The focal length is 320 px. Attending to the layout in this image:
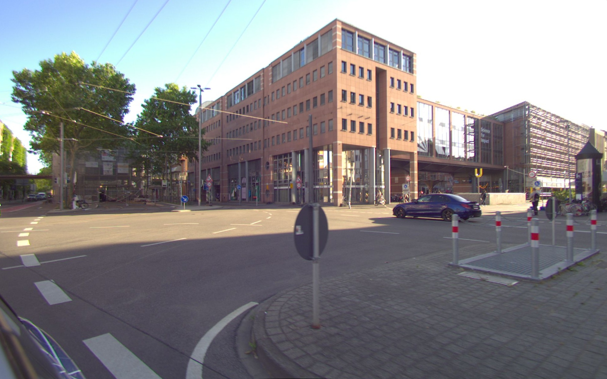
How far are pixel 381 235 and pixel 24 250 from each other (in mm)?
16243

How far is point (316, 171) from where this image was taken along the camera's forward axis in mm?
40648

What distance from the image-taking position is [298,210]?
41798 mm

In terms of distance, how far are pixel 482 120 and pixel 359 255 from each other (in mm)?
69516

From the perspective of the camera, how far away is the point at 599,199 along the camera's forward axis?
23.3 metres

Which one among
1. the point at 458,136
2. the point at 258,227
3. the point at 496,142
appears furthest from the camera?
the point at 496,142

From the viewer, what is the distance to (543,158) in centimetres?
7169

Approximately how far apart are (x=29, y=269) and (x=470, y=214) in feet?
56.5

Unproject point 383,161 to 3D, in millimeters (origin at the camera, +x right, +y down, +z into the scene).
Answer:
(11230, -3453, 41747)

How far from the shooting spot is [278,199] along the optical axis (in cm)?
4482

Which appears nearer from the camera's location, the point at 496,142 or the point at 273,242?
the point at 273,242

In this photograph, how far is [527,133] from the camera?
64.1 meters

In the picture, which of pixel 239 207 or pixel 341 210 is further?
pixel 239 207

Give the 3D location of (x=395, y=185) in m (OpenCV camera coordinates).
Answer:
(17.33, -0.54, 56.37)

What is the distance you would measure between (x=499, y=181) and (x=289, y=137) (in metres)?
49.9

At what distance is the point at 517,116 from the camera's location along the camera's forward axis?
218ft

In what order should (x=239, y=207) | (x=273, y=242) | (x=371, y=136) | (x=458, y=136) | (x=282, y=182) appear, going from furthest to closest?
(x=458, y=136) > (x=239, y=207) > (x=282, y=182) > (x=371, y=136) > (x=273, y=242)

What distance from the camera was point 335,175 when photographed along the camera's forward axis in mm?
34539

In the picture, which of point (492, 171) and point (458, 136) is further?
point (492, 171)

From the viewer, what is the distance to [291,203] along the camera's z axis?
42.7 m

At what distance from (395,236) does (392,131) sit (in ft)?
93.6

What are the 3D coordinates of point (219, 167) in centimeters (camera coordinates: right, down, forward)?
(-1557, -395, 6185)

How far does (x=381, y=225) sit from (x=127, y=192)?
6303 cm
